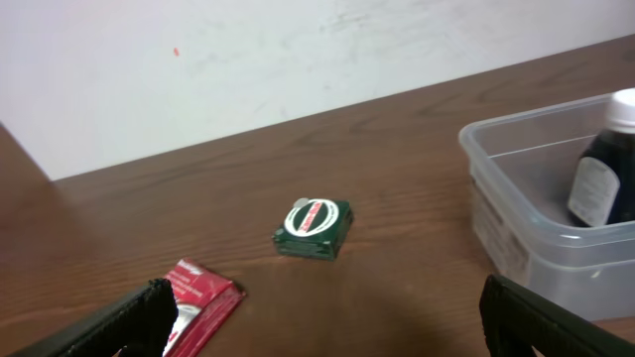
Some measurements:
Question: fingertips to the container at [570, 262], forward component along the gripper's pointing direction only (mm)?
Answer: I'd say 66 mm.

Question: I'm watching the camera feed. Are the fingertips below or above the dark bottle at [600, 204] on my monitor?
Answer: The fingertips appear below the dark bottle at [600, 204] in the photo.

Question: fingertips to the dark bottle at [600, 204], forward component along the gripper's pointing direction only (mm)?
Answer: I'd say 136 mm.

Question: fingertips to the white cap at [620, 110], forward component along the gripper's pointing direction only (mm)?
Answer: I'd say 139 mm.

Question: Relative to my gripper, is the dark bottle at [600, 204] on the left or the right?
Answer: Right.

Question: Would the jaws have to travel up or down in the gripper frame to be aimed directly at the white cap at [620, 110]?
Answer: To aim directly at the white cap at [620, 110], the end effector must shift, in its own frame, up.

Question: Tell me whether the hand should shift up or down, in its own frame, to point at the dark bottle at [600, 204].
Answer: For pointing at the dark bottle at [600, 204], the required vertical shift in the end effector's frame is down.

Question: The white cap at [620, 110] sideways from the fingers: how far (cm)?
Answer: Roughly 19.9 cm to the right for the white cap at [620, 110].

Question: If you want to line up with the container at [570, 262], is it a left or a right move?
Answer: Right, as far as I can tell.

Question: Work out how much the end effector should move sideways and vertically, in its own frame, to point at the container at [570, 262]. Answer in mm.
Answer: The sideways and vertical offset from the gripper's axis to the container at [570, 262] is 138 mm to the right and 46 mm down.

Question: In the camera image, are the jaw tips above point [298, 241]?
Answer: No.

